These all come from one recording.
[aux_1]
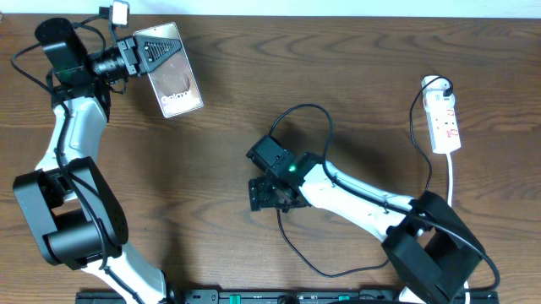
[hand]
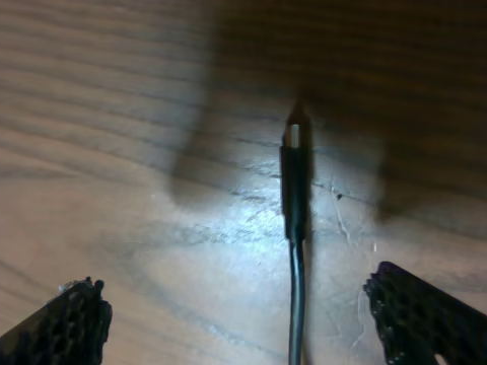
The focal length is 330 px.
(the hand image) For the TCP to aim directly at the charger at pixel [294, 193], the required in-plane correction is 22 millimetres to the right and 24 millimetres up.
